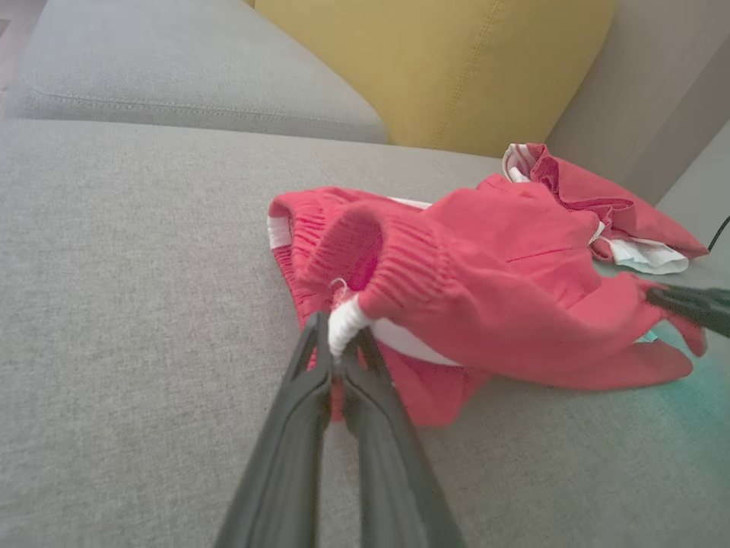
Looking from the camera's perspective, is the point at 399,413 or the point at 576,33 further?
the point at 576,33

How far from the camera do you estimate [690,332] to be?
0.793ft

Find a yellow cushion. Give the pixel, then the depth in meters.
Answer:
[456,61], 0.606 meters

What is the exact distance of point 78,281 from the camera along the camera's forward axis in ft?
0.539

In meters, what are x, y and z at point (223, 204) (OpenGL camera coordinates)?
(-0.094, 0.046, -0.243)

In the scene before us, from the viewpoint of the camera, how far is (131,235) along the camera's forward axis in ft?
0.642

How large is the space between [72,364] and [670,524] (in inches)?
11.48

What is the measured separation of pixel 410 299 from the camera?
0.284 feet

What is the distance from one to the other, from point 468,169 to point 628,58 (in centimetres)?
48.7

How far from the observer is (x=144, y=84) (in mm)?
457

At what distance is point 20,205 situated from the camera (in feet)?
0.623

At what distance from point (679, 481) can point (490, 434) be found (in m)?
0.124

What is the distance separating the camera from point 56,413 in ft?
0.401

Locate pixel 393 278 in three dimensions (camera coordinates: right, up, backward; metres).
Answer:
(0.006, -0.001, -0.084)

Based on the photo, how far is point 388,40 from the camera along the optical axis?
2.349 ft

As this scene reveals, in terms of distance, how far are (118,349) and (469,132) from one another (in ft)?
2.163

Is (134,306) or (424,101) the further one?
(424,101)

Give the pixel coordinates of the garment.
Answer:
[494, 281]

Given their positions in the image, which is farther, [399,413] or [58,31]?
[58,31]
